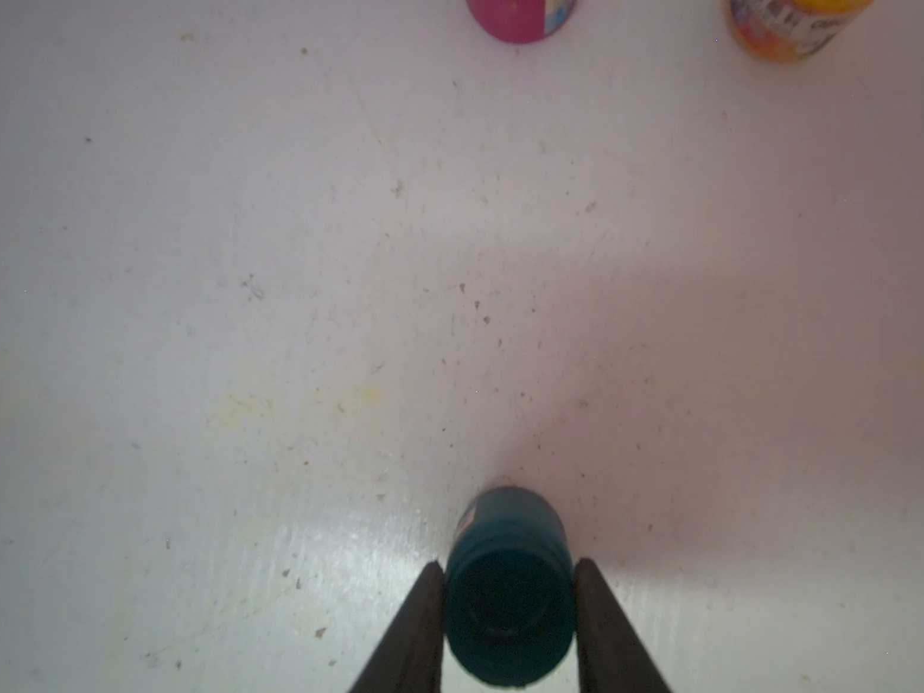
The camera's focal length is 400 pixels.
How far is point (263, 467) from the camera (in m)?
0.120
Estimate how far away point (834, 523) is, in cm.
11.6
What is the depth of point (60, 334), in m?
0.120
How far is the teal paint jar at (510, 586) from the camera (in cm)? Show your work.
Actual size ~ 2.8 cm
Edges: (445, 586), (572, 586)
Size in pixels = 572 - 445 = 127 px
Depth = focal length * actual size / size in pixels = 400 * 2.8 / 127 = 8.8 cm
